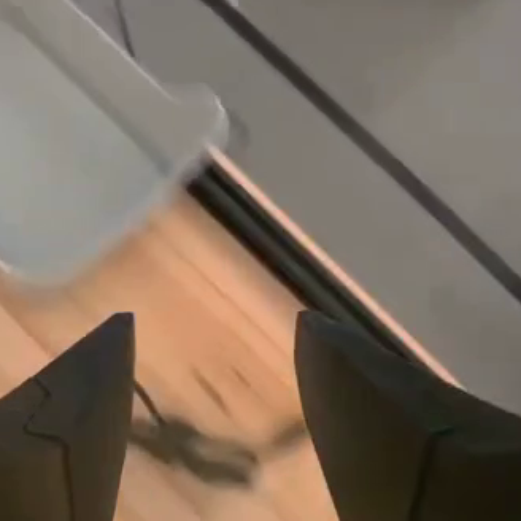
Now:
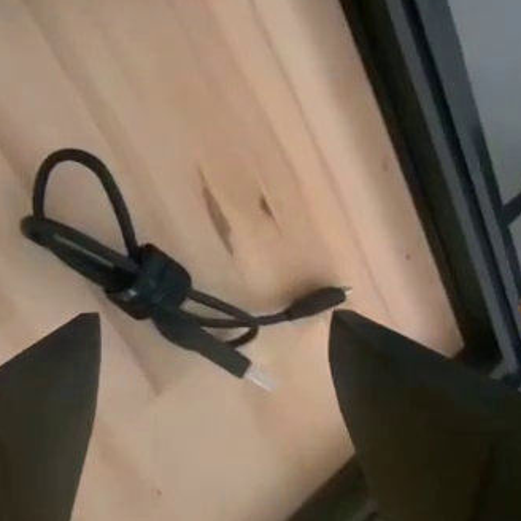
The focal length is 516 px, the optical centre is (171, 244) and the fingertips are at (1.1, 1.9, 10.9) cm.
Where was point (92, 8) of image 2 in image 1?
[111, 299]
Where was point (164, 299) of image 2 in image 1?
[183, 444]
